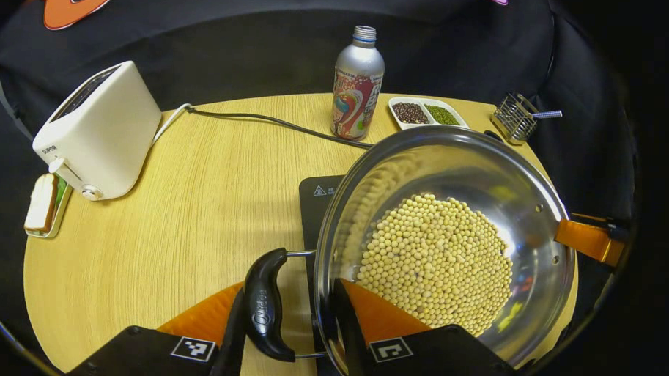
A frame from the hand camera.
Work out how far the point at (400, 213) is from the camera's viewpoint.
around 0.209 meters
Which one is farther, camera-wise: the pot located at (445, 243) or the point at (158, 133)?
the point at (158, 133)
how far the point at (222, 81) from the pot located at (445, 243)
around 0.500 meters
